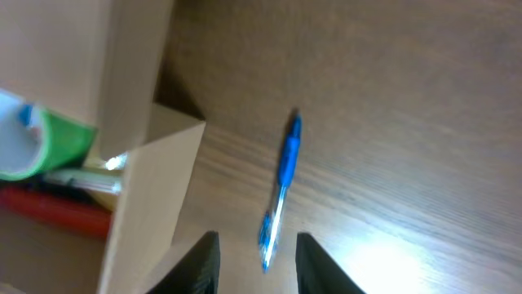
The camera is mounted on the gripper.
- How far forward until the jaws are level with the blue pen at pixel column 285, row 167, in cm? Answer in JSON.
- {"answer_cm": 11.6}
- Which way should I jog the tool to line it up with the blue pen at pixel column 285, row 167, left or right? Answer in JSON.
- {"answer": "right"}
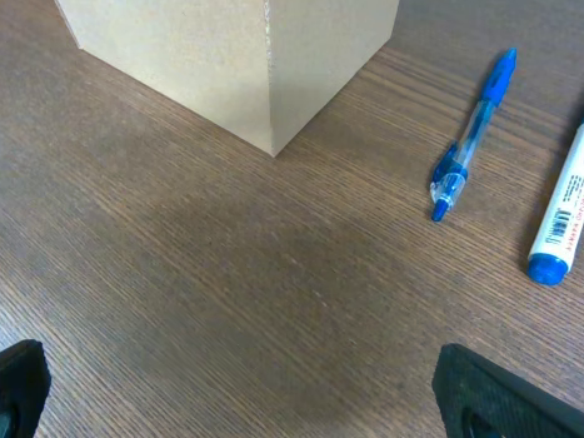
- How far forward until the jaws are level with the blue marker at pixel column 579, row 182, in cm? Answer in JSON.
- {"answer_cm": 11.3}
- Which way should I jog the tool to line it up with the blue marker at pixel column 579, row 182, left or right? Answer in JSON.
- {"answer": "right"}
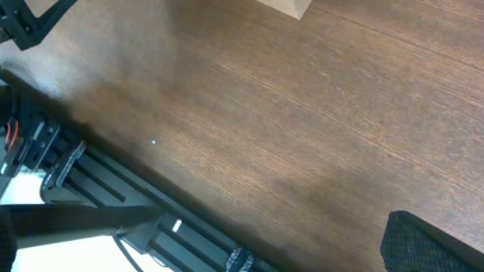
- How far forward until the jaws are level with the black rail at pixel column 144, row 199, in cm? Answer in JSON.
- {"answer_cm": 25.6}
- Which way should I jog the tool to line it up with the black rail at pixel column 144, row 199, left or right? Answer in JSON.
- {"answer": "left"}
